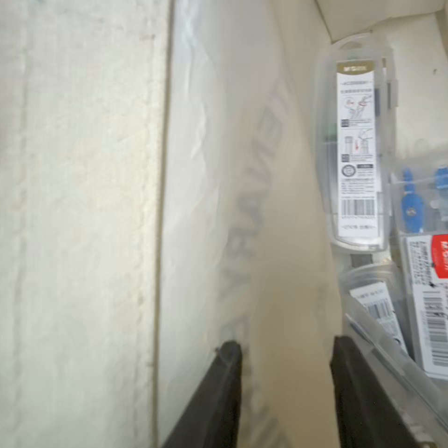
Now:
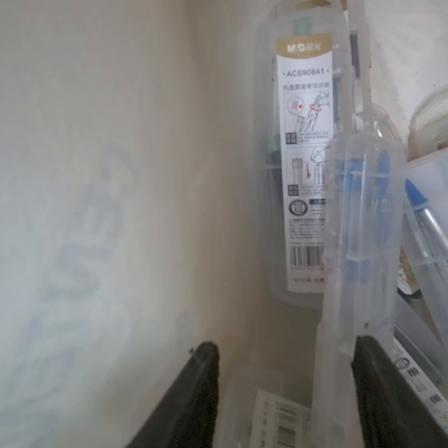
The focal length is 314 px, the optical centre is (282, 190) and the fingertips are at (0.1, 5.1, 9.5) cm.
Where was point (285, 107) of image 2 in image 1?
[341, 103]
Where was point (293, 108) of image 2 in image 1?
[347, 104]
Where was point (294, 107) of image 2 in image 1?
[347, 103]
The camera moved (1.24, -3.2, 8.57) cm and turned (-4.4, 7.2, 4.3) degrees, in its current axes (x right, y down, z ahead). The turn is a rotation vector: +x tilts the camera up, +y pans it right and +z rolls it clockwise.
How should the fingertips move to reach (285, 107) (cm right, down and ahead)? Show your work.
In image 1: (341, 103)
Lens distortion: small, but non-square pixels can throw off triangulation
Depth by eye ≈ 16.8 cm
Right of the camera ≈ 0.2 cm
Down from the camera ≈ -4.1 cm
From the fingertips = (right, down, depth) - fingertips = (0.2, -4.1, 16.8) - (0.1, 5.1, 9.5) = (0.1, -9.2, 7.3) cm
Between the fingers? no
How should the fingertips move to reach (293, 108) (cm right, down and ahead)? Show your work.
In image 1: (347, 104)
Lens distortion: small, but non-square pixels can throw off triangulation
Depth by eye ≈ 16.7 cm
Right of the camera ≈ 0.6 cm
Down from the camera ≈ -4.1 cm
From the fingertips = (right, down, depth) - fingertips = (0.6, -4.1, 16.7) - (0.1, 5.1, 9.5) = (0.5, -9.2, 7.2) cm
Between the fingers? no
